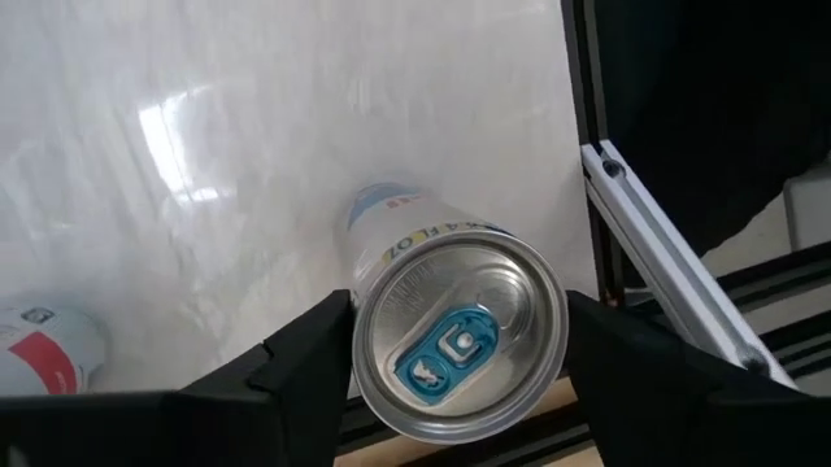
How much more forward travel do the fingers need to be level with the red-and-white can at pixel (53,344)?
Something like 2.1 inches.

The gripper needs to line up with the red-and-white can at pixel (53,344); what side-to-side move does that take?
6.5 inches to the left.

What's the straight-line gap from fingertip to the aluminium beverage can at pixel (460,339)?
My estimate: 0.5 inches.

